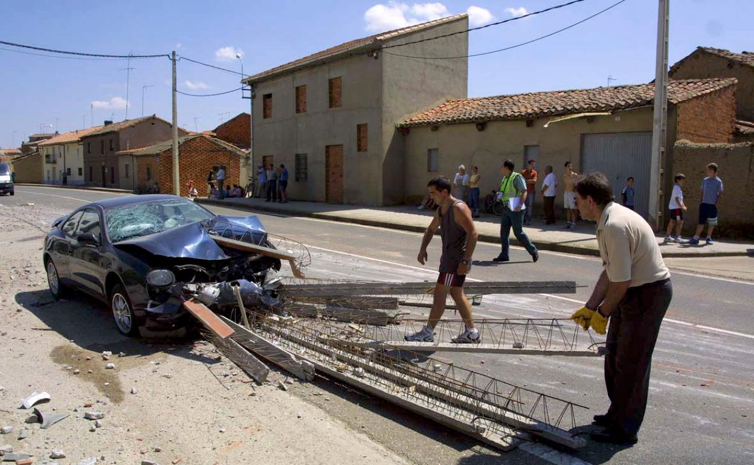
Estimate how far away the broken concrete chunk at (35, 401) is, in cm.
450.4
